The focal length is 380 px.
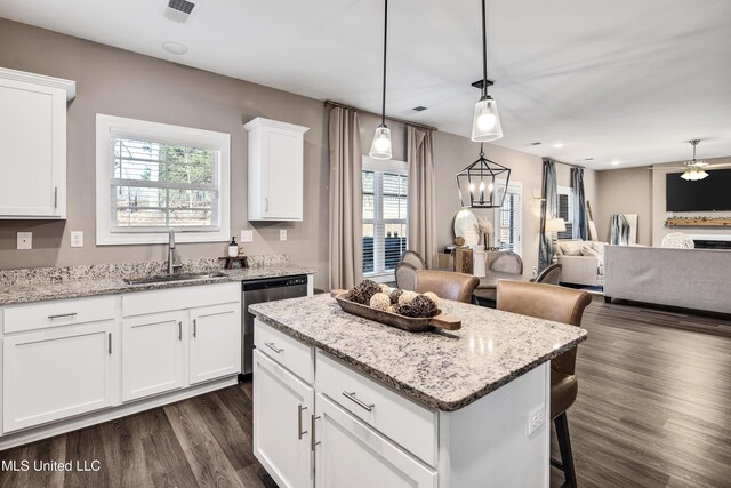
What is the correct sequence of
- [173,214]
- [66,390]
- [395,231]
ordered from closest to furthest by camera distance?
[66,390] → [173,214] → [395,231]

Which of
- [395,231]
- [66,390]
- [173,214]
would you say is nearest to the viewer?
[66,390]

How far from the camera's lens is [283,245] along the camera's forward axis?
396 centimetres

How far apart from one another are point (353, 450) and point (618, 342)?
405cm

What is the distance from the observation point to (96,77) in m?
2.91

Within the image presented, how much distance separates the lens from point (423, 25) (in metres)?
2.69

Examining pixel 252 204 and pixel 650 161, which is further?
pixel 650 161

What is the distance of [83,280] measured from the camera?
280 cm

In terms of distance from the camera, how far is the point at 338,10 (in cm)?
251

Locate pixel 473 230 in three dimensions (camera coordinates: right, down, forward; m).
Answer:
(1.67, -0.21, 5.86)

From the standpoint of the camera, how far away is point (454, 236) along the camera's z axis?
19.1ft

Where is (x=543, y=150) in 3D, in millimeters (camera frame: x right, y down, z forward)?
(3341, -1762, 7113)

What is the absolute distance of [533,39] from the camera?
2.89 m

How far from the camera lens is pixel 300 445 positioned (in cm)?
155

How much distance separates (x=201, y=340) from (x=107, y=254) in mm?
1017

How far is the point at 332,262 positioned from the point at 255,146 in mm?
1475

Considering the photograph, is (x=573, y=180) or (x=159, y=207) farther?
(x=573, y=180)

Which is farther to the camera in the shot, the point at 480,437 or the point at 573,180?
the point at 573,180

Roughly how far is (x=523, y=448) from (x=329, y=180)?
11.3 ft

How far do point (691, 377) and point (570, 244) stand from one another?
5.21 m

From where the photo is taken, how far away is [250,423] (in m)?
2.54

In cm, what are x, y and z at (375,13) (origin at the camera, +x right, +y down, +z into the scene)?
(6, -154, 253)

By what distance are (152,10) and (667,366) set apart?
5.03 metres
